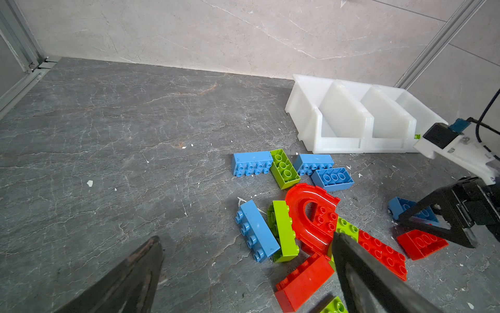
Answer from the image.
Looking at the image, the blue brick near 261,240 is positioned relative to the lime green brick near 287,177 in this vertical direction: down.
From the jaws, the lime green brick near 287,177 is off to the right as seen in the photo.
